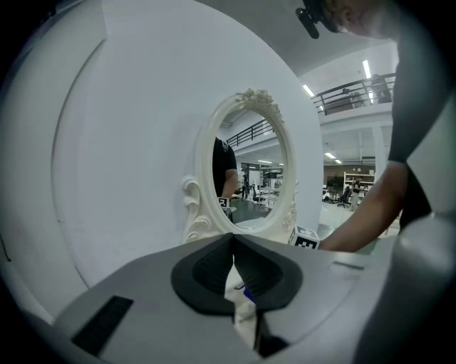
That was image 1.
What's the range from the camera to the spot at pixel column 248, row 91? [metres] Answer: 0.371
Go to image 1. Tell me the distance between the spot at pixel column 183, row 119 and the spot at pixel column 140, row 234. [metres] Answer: 0.420
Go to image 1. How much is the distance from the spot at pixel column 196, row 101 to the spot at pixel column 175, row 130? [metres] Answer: 0.130
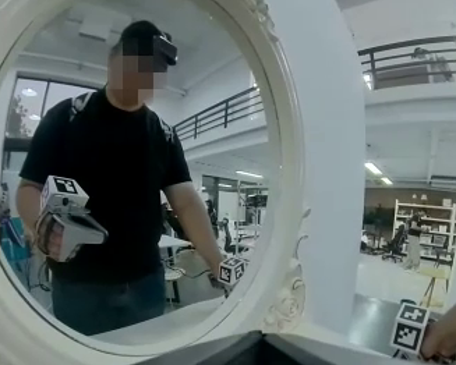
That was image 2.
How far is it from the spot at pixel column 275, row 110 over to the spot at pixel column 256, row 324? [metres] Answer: 0.430
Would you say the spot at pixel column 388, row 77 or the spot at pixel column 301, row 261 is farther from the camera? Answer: spot at pixel column 388, row 77
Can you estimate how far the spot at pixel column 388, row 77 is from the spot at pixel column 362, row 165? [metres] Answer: 2.750
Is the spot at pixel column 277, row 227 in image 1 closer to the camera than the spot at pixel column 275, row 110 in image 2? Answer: no
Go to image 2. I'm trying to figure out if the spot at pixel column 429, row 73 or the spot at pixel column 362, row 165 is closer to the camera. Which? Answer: spot at pixel column 362, row 165
